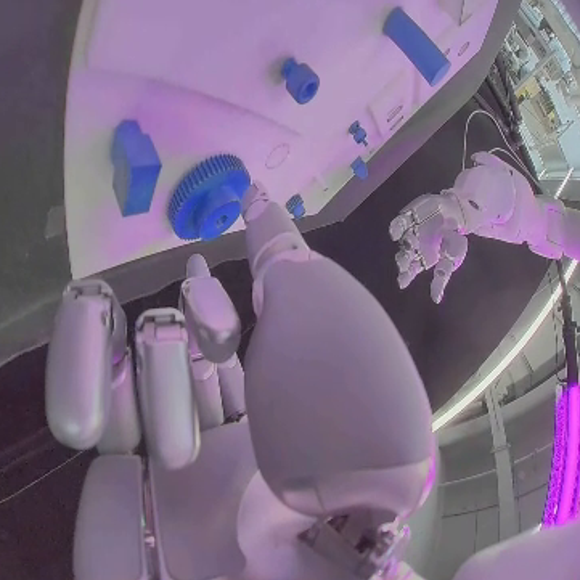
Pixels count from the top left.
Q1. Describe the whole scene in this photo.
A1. A pale robot hand with jointed fingers fills the foreground, reaching toward a light-coloured board that holds several blue parts, including a toothed gear. A second robot hand is visible on the right over a dark area. The picture has a strong pink-purple tint, and a bright magenta strip shows at the right edge.

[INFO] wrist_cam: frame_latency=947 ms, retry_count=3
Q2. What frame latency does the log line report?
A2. 947 ms

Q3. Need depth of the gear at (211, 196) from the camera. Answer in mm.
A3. around 118 mm

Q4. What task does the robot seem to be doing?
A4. It seems to be handling or placing blue parts on a light-coloured board.

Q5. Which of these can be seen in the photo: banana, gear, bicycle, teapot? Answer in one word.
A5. Gear

